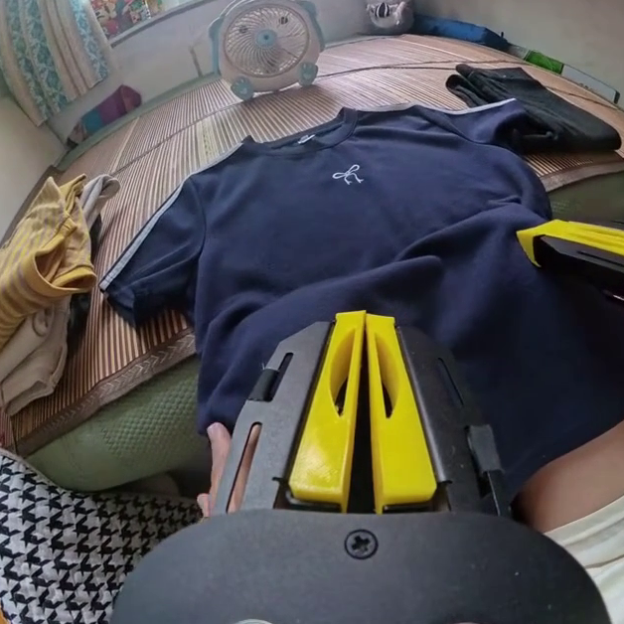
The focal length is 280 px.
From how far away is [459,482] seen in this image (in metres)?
0.055

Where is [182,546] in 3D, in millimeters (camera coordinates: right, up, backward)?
(-31, -49, -45)

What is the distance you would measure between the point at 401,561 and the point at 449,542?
0.42 inches

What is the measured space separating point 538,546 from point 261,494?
0.066 metres

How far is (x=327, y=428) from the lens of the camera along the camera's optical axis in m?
0.075

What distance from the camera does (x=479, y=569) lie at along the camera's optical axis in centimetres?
3.2

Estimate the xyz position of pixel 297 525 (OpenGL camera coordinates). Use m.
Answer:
(-0.005, -0.043, -0.047)

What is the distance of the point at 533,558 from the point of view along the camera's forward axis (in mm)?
30

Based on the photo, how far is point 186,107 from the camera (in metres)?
0.416

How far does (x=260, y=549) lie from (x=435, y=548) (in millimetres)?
35

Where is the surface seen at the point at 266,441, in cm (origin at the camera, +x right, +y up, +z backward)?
(-1.3, -3.5, -7.2)

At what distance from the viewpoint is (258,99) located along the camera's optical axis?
0.414m

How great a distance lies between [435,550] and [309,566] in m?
0.025

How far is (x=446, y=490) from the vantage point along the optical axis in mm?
54

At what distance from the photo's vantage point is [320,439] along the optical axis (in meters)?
0.072

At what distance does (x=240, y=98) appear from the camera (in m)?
0.420
